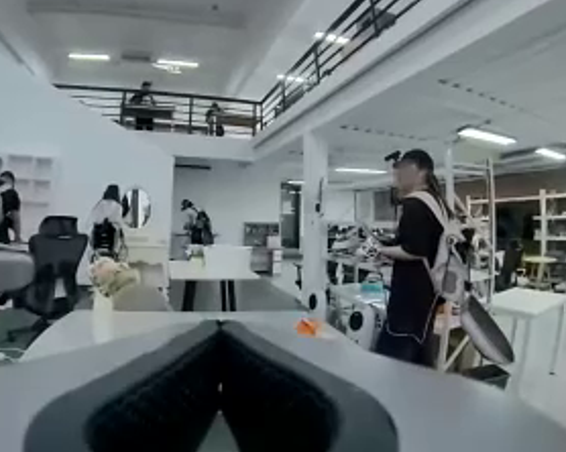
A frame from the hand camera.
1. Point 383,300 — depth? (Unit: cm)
About 335.4 centimeters
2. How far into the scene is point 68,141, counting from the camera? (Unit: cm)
About 355.5 centimeters
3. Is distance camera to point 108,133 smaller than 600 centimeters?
Yes
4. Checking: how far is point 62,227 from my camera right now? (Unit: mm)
About 2056 millimeters
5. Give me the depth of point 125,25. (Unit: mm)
About 5894 millimeters
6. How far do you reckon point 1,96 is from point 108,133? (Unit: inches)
About 72.1 inches
